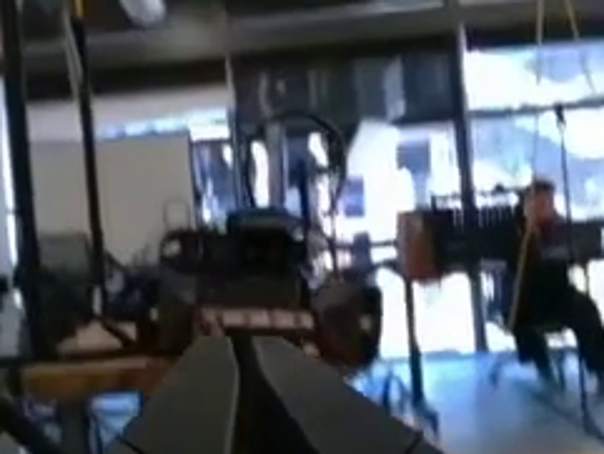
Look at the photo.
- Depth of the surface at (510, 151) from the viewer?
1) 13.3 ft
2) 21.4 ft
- 1)
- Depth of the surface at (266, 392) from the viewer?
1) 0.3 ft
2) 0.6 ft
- 1)
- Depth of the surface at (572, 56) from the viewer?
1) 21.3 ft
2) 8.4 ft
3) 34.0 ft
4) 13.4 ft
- 4)
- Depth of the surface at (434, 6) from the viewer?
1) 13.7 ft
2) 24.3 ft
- 1)
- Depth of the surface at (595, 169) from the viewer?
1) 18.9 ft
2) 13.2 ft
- 2)
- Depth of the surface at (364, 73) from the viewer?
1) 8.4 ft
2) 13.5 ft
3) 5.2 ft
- 2)
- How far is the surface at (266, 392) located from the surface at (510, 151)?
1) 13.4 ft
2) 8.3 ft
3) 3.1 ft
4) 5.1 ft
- 1)
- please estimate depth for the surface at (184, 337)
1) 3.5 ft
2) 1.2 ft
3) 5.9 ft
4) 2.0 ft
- 4)
